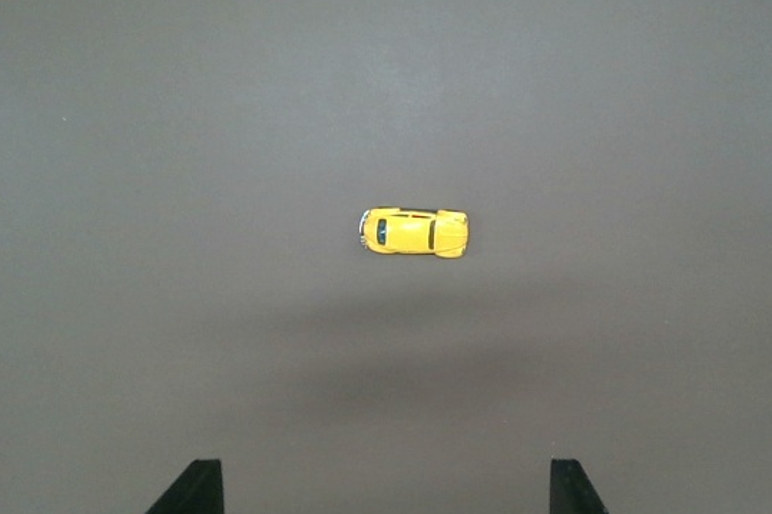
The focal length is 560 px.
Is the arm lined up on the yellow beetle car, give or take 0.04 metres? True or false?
False.

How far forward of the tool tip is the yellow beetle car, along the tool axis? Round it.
0.39 metres.

